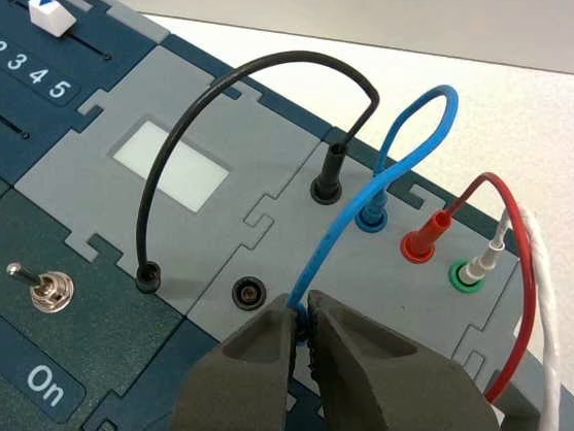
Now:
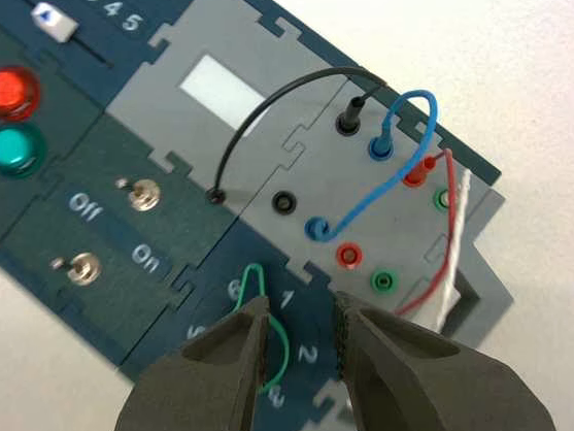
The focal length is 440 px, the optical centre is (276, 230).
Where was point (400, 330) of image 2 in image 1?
on the gripper
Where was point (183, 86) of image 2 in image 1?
[117, 155]
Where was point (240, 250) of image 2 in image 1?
[187, 364]
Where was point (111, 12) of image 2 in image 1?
[36, 80]
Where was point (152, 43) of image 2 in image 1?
[82, 110]
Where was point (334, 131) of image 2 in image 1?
[309, 199]
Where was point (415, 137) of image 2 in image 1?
[413, 202]
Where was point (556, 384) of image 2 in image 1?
out of view
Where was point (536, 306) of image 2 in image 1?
out of view
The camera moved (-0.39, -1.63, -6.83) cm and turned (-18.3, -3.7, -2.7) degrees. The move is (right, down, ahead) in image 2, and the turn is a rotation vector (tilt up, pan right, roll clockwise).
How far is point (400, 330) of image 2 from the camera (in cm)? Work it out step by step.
In image 1: it moves with the camera, so can't triangulate
Depth by eye ≈ 10.4 cm
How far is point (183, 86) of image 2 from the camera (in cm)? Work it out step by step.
In image 1: (117, 155)
Lens distortion: small
With the camera's turn undone = (117, 155) rotated by (18.3, 3.7, 2.7) degrees = (140, -8)
Disparity in y = -8 - 86 = -94 px
Pixels from centre = -8 - 230 = -238 px
Depth = (focal length · move down - pixels from centre · move ahead) / disparity = (440 · (-1.63) - (-238) · (-6.83)) / (-94) = (-717.2 - 1625.54) / (-94) = -2342.74 / (-94) = 24.9 cm
